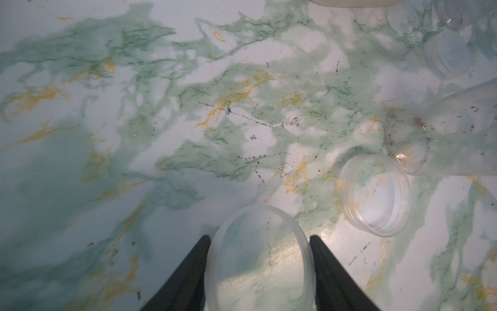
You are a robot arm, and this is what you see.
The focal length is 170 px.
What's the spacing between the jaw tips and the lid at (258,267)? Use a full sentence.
The lid at (258,267) sits 46 mm from the gripper's fingertips.

